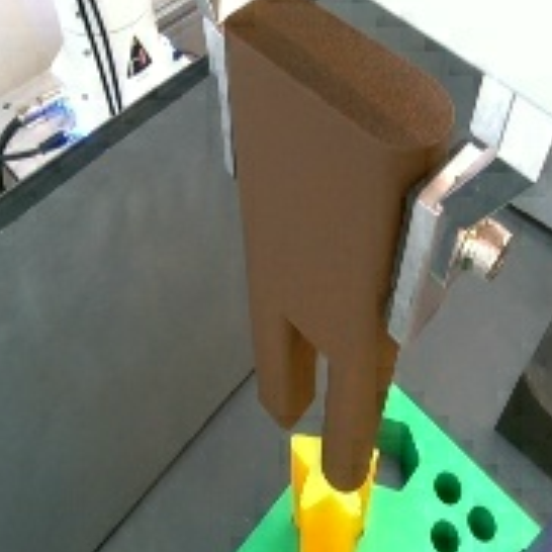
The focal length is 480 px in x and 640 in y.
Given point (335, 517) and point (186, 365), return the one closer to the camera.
Point (335, 517).
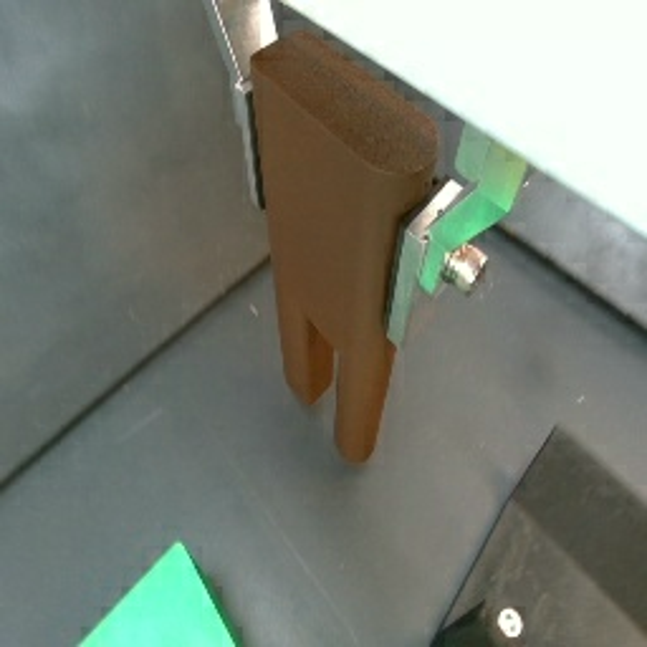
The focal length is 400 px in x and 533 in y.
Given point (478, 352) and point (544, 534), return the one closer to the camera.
Point (544, 534).
